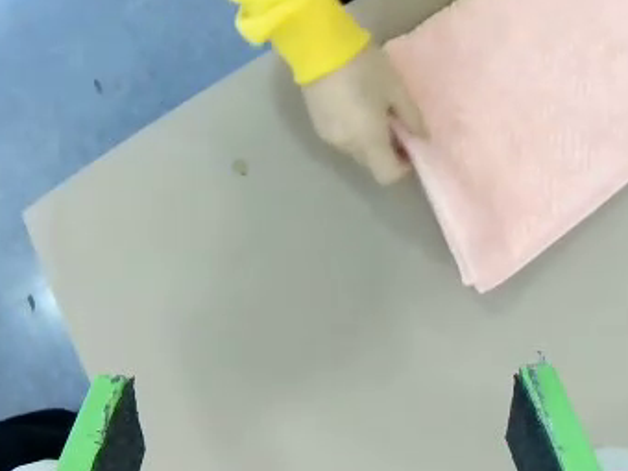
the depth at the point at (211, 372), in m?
0.67
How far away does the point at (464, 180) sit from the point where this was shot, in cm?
62
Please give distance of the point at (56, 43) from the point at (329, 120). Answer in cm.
155
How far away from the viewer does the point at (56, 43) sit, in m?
1.82
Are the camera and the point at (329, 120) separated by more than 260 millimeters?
Yes.
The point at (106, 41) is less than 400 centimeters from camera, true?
Yes.
